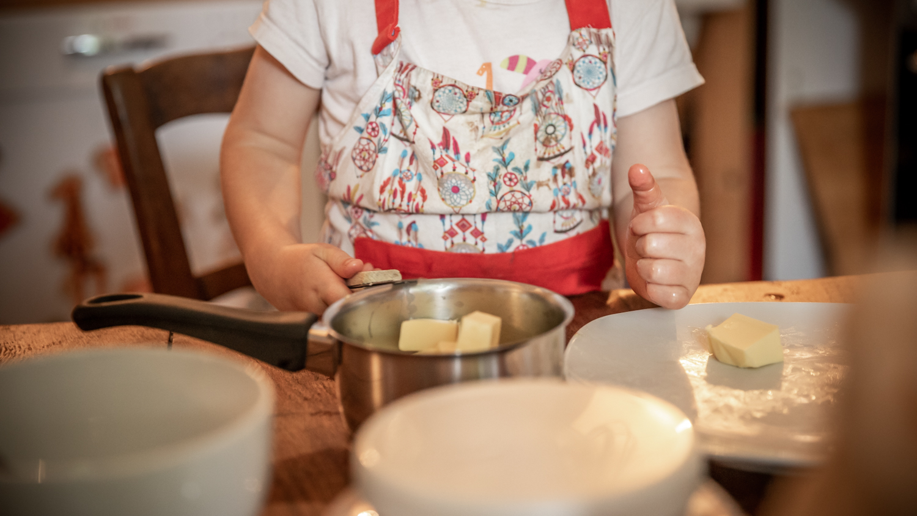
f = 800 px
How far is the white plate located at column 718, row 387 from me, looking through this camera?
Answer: 0.524 m.
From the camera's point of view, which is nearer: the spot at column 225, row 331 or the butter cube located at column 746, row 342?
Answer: The spot at column 225, row 331.
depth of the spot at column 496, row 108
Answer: 0.813 m.
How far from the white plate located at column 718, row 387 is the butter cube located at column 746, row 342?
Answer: 0.044 m.
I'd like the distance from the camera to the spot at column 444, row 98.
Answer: 0.817 m.
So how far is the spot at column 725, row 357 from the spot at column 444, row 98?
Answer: 0.401 m.
